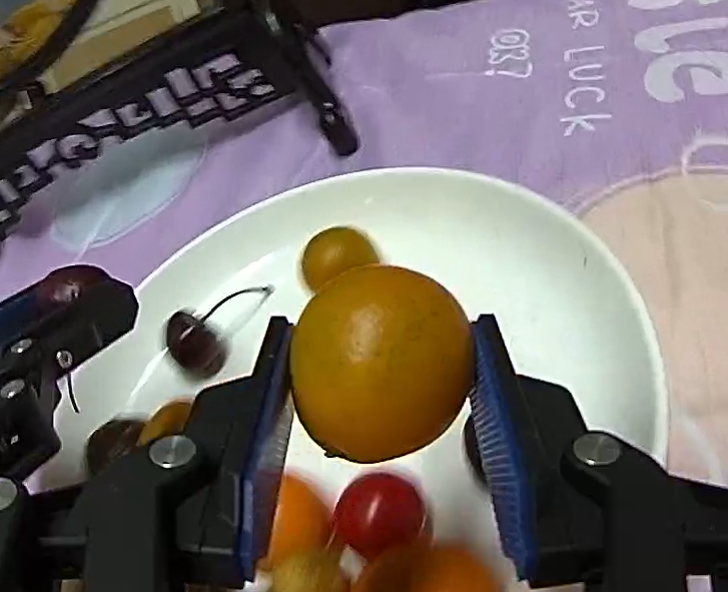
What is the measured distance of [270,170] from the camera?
0.394m

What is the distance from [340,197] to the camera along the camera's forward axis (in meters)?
0.297

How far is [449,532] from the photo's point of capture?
201 millimetres

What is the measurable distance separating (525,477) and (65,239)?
450 millimetres

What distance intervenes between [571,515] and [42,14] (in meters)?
0.409

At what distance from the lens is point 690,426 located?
0.192 metres

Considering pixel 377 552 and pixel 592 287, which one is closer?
pixel 377 552

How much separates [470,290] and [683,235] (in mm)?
97

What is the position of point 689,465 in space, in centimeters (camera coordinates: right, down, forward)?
(10.8, 6.2, 18.4)

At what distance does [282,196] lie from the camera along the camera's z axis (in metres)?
0.305

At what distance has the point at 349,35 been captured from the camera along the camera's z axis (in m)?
0.463

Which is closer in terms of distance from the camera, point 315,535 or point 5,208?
point 315,535

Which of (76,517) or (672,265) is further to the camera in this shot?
(672,265)

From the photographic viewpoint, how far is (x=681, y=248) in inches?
9.32

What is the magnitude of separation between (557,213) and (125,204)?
335 mm

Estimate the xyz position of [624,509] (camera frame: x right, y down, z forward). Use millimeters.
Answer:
(32, 28, 70)

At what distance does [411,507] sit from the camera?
0.189 m
